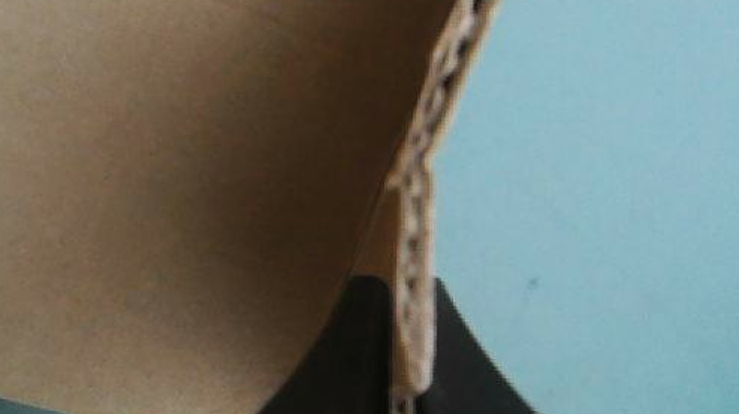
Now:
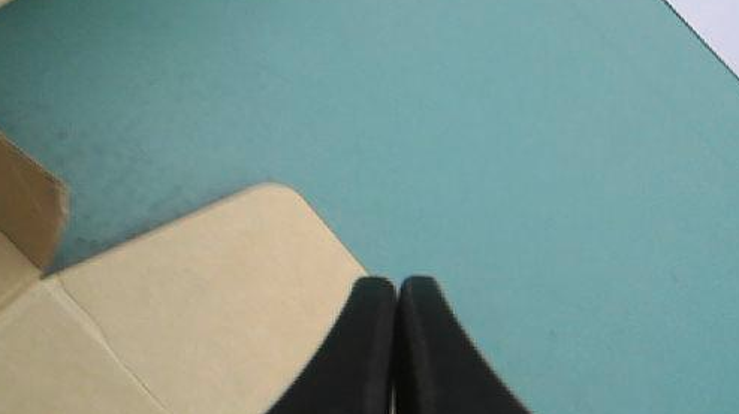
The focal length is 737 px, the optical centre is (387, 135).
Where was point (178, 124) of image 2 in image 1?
out of view
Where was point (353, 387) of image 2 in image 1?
on the gripper
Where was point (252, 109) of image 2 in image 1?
out of view
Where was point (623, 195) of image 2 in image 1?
[723, 55]
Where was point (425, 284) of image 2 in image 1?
on the gripper
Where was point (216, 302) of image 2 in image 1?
out of view
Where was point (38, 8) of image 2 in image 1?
out of view
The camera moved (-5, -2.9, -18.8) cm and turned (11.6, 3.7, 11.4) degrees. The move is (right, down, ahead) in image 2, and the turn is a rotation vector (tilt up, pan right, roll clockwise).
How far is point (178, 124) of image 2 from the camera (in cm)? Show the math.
In image 1: out of view, so can't triangulate
Depth ~ 32.1 cm
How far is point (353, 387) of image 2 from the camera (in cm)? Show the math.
In image 1: it moves with the camera, so can't triangulate
Depth ~ 8.4 cm
